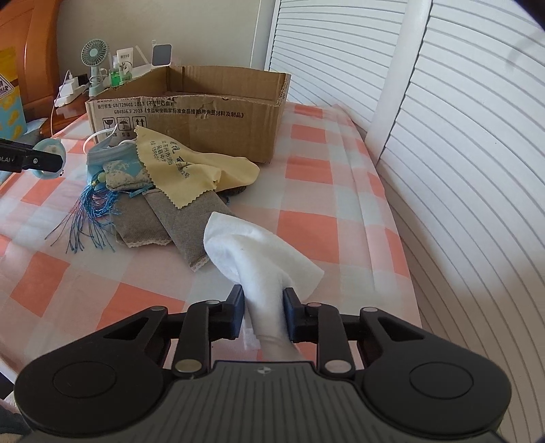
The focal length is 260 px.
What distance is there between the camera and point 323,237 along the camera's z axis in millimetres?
223

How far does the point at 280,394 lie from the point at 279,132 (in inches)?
14.42

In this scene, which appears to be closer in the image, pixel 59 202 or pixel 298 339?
pixel 298 339

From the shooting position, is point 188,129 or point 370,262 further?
point 188,129

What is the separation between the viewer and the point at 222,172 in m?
0.21

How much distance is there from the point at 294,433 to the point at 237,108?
0.868 feet

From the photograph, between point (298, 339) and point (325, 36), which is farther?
point (325, 36)

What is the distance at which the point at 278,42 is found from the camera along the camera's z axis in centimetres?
76.5

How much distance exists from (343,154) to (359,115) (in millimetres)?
210

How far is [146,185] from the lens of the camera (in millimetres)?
212

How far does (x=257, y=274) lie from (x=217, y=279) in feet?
0.17

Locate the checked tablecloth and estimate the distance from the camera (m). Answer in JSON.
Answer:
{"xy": [306, 222], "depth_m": 0.235}

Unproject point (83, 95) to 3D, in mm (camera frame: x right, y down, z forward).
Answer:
(-656, -495, 632)

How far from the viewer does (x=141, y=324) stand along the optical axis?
83mm

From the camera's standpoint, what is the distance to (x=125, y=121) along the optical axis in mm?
253

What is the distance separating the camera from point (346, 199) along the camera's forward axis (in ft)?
0.87

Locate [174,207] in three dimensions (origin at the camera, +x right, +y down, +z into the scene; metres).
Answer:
(-0.075, -0.022, 0.200)

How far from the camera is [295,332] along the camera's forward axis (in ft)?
0.34

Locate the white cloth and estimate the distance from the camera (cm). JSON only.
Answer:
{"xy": [259, 251], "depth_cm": 15.8}
